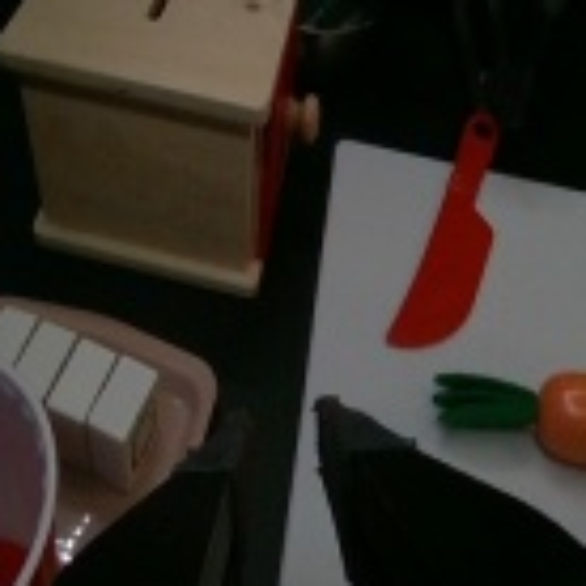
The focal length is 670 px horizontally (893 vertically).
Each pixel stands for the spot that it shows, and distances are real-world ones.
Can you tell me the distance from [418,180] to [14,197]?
0.278m

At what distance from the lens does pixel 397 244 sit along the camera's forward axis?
0.447 meters

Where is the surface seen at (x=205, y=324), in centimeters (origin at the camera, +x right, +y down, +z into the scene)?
(-5.2, 1.4, 39.7)

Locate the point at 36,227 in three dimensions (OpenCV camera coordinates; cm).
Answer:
(-16.1, -3.1, 41.3)

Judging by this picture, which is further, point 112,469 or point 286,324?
point 286,324

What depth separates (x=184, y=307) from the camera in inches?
15.81

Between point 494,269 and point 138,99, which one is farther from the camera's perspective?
point 494,269

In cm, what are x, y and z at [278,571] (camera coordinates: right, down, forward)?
(-0.7, 10.2, 32.2)

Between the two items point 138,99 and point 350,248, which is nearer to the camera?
point 138,99

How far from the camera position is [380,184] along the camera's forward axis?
1.563ft

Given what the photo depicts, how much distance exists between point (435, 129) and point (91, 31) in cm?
27.0

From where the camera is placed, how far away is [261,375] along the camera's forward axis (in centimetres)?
38.1

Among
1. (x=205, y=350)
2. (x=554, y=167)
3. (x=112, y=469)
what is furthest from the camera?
(x=554, y=167)

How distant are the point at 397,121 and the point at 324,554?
0.927 feet

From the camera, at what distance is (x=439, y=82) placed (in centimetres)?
55.4

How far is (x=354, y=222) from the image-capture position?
1.490 ft

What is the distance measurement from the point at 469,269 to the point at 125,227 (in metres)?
0.221

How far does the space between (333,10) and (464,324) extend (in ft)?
0.765

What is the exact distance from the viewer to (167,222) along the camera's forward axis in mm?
397

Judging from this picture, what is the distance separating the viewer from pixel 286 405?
372mm

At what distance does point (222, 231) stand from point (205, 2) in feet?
0.325

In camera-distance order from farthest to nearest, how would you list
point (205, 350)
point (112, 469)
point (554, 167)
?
point (554, 167), point (205, 350), point (112, 469)

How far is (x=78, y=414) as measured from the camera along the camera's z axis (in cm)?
30.6
